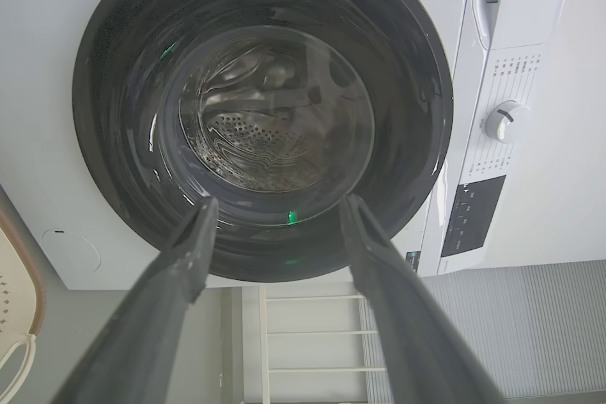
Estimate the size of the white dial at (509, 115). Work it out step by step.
Physical size ≈ 5.5 cm
Opposite edges: (499, 141), (516, 102)
Size in pixels = √((516 − 499)² + (141 − 102)²) = 43 px
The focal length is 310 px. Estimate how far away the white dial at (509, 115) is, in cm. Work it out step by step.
Distance = focal length × physical size ÷ size in pixels = 310 × 5.5 ÷ 43 = 39.7 cm
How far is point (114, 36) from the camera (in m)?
0.360
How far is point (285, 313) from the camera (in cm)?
187.1
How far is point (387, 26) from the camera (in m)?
0.349
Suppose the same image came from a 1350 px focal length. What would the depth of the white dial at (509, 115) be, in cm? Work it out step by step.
Distance = focal length × physical size ÷ size in pixels = 1350 × 5.5 ÷ 43 = 172.7 cm
